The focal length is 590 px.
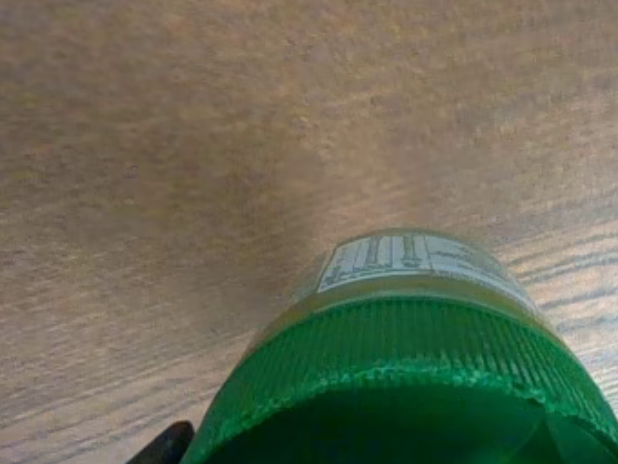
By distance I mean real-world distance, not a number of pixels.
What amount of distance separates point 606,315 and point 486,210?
0.200ft

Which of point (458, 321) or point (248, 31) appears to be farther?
point (248, 31)

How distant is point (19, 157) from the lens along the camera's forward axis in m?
0.211

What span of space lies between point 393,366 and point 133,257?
159 mm

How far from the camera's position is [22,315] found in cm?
21.1

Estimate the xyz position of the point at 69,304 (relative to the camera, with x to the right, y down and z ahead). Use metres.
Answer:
(-0.078, 0.024, 0.210)

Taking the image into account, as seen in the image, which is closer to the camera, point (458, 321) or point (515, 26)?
point (458, 321)

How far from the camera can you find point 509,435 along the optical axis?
65 millimetres

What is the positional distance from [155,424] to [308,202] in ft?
0.301

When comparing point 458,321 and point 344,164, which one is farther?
point 344,164

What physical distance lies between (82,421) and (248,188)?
9.6 cm

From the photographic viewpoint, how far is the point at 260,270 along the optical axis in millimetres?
209

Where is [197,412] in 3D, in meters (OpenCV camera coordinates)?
(-0.037, 0.062, 0.209)

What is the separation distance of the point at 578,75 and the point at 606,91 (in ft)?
0.040

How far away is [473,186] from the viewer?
8.16 inches

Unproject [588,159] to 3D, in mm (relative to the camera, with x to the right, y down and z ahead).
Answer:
(103, -27, 206)

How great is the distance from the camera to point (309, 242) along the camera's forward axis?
0.209 meters

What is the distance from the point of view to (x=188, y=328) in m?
0.209

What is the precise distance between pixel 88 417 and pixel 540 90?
0.639 ft

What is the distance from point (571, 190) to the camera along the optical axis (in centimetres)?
20.6

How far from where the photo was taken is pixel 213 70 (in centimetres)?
20.9
